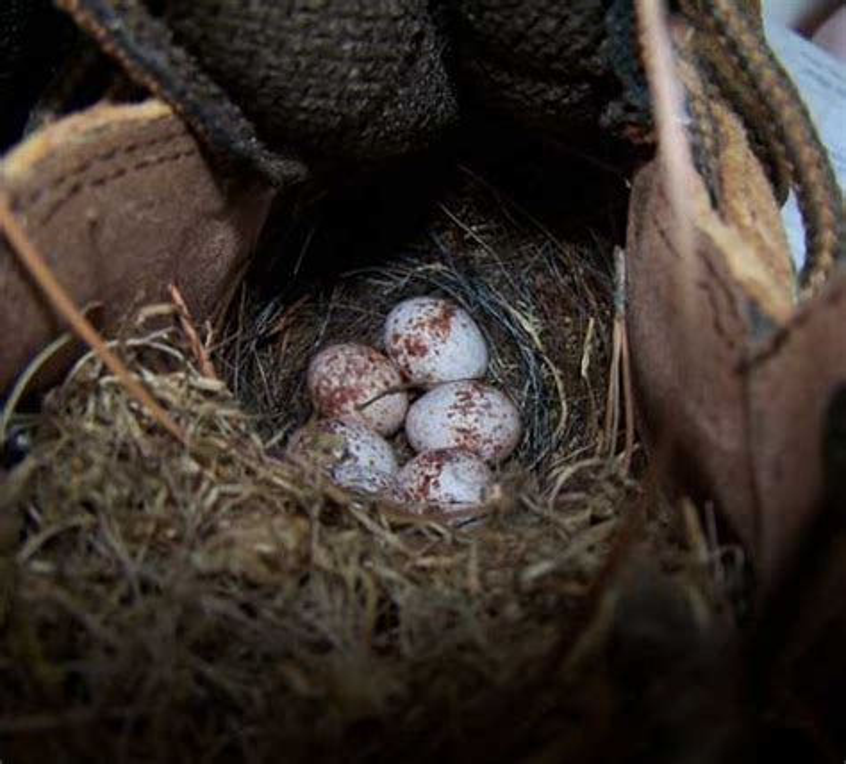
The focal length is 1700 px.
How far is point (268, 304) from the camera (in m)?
0.29
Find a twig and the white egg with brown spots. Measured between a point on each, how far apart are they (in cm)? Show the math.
Twig: at (193, 334), depth ~ 24.4 cm
White egg with brown spots: at (464, 420), depth ~ 28.2 cm
Difference in the image plane ~ 4.2 cm
Depth difference = 28.2 - 24.4 = 3.8 cm
Total distance = sqrt(difference in the image plane**2 + depth difference**2) = sqrt(4.2**2 + 3.8**2) = 5.7 cm
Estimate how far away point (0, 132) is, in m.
0.27
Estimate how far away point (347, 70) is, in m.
0.23
